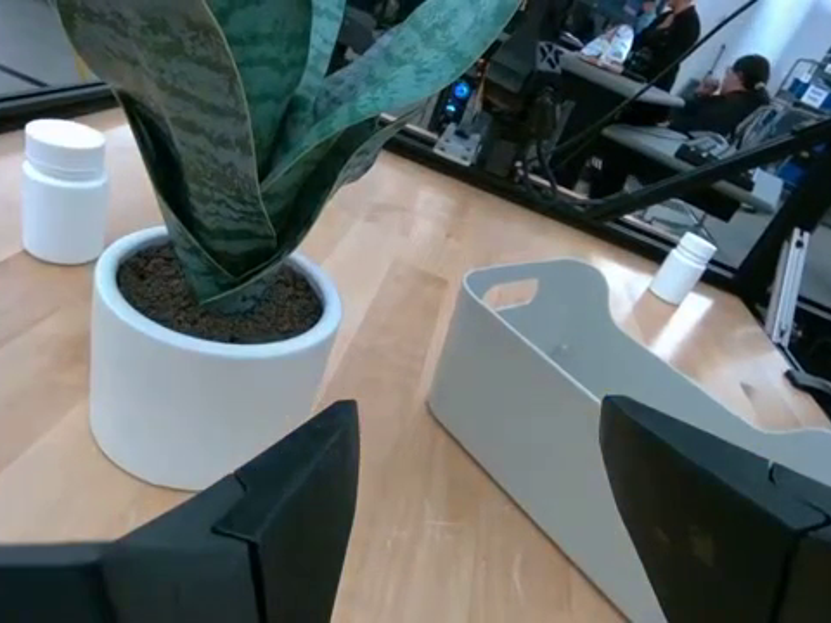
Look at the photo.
Keeping the gripper fixed, to line up with it the round white bottle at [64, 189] would have to be pushed in this view to the right.
Toward the round white bottle, the white pot at [199, 400] must move in the image in this vertical direction: up.
The white pot at [199, 400], compared to the round white bottle, appears on the right side in the image.
